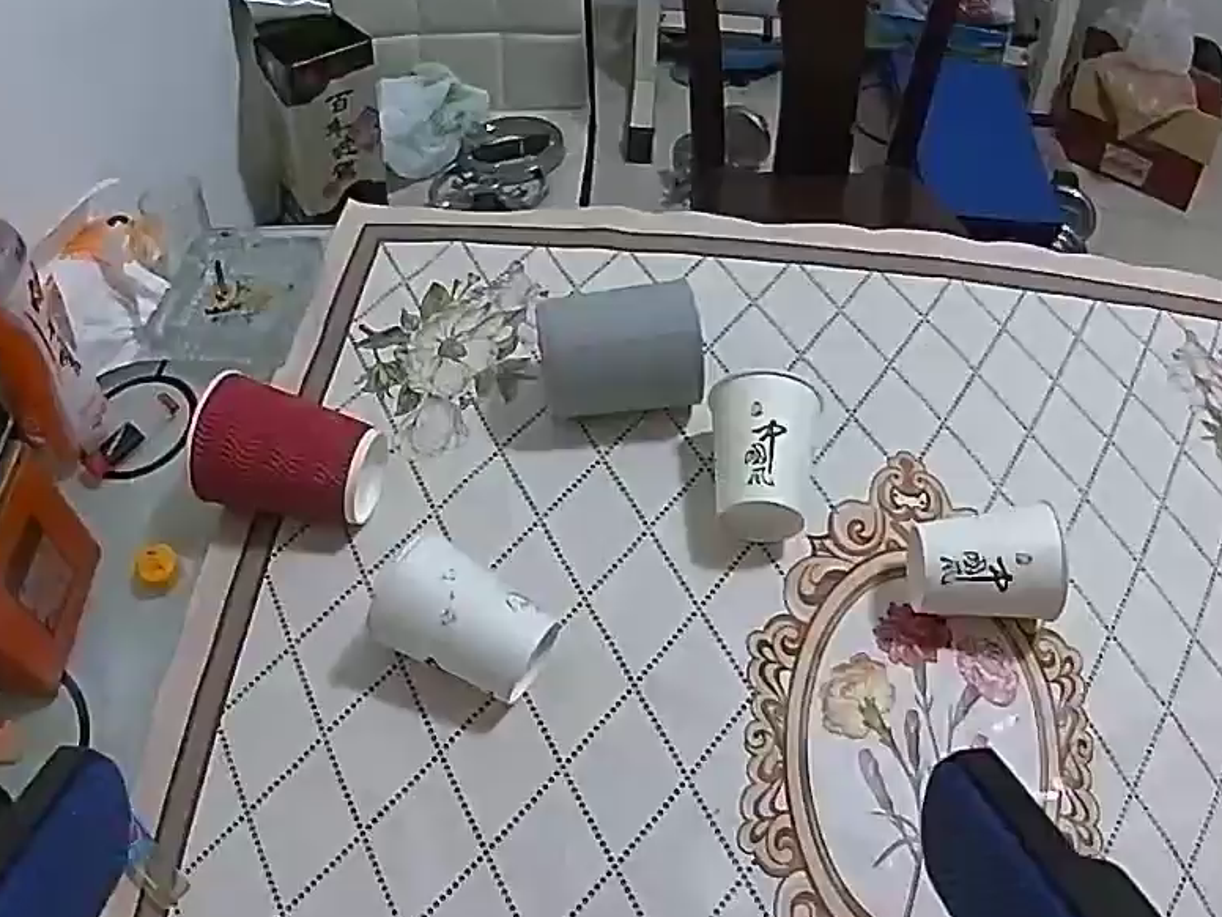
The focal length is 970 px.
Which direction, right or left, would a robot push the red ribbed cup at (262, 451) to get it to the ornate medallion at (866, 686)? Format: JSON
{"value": "right"}

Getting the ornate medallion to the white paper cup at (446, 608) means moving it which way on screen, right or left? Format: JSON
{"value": "left"}

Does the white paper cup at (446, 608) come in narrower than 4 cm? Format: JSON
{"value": false}

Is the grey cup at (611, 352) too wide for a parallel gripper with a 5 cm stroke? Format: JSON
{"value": true}

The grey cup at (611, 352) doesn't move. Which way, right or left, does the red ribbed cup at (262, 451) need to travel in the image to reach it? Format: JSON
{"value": "right"}

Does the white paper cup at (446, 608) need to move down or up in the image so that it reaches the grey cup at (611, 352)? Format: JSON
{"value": "up"}

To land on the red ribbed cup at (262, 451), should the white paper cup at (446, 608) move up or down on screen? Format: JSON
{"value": "up"}

